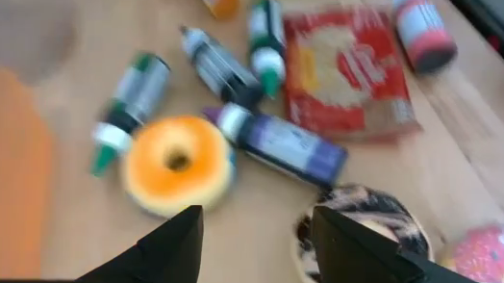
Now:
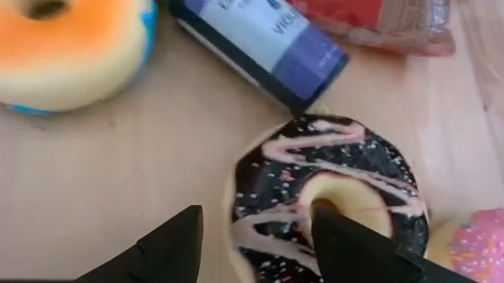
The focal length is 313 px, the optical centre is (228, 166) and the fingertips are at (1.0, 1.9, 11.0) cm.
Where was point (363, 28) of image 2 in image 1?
[356, 130]
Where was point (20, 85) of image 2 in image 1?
[173, 206]
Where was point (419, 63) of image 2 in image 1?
[407, 139]
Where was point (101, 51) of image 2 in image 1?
[211, 181]
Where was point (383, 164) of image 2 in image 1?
[382, 206]
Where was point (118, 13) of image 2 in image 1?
[216, 159]
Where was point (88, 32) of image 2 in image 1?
[203, 173]
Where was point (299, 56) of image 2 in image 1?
[318, 158]
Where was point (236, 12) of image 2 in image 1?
[278, 143]
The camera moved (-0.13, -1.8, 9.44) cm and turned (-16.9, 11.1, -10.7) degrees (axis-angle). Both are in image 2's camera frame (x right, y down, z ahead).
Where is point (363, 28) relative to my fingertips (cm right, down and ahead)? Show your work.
Same point in image 1: (356, 130)
Lens distortion: small
Without the rotation = (356, 130) rotated by (16.9, -11.1, 10.7) degrees = (309, 56)
Disparity in x = 309 - 363 = -54 px
Pixels from centre = 309 - 228 = 81 px
Depth = (focal length * move right - pixels from centre * move ahead) / disparity = (313 * (-0.13) - 81 * 9.44) / (-54) = (-40.69 - 764.64) / (-54) = -805.33 / (-54) = 14.9 cm
Right of the camera = (x - centre x) * depth / focal length = (363 - 228) * 14.9 / 313 = 6.4 cm
Down from the camera = (y - centre y) * depth / focal length = (28 - 166) * 14.9 / 313 = -6.6 cm
From the fingertips = (right, down, depth) - fingertips = (6.4, -6.6, 14.9) - (1.0, 1.9, 11.0) = (5.4, -8.5, 3.9) cm
Between the fingers? no
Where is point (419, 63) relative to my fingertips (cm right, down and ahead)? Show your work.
Same point in image 1: (407, 139)
Lens distortion: small
Without the rotation = (407, 139) rotated by (16.9, -11.1, 10.7) degrees = (351, 76)
Disparity in x = 351 - 419 = -68 px
Pixels from centre = 351 - 228 = 123 px
Depth = (focal length * move right - pixels from centre * move ahead) / disparity = (313 * (-0.13) - 123 * 9.44) / (-68) = (-40.69 - 1161.12) / (-68) = -1201.81 / (-68) = 17.7 cm
Right of the camera ~ 11.0 cm
Down from the camera ~ -5.9 cm
From the fingertips = (right, down, depth) - fingertips = (11.0, -5.9, 17.7) - (1.0, 1.9, 11.0) = (10.0, -7.8, 6.7) cm
Between the fingers? no
